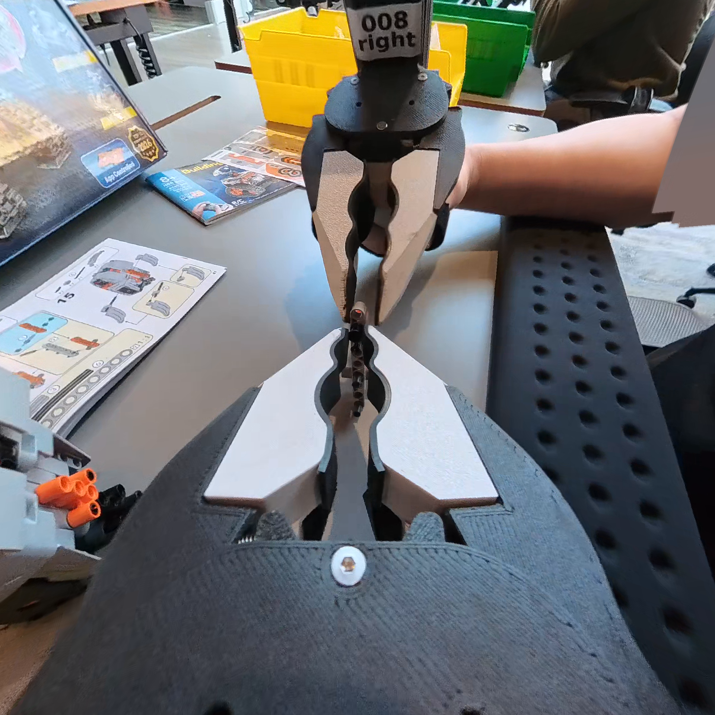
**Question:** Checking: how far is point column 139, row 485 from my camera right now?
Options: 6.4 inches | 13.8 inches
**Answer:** 6.4 inches

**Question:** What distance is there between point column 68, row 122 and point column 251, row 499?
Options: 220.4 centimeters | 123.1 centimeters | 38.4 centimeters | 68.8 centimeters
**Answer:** 38.4 centimeters

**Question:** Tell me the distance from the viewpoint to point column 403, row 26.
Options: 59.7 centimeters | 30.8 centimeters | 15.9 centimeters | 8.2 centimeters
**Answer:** 15.9 centimeters

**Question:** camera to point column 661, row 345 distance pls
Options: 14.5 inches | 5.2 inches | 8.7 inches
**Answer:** 14.5 inches

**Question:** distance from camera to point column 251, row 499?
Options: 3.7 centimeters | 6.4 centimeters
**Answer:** 6.4 centimeters

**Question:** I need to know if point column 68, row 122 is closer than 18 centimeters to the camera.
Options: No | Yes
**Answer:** No

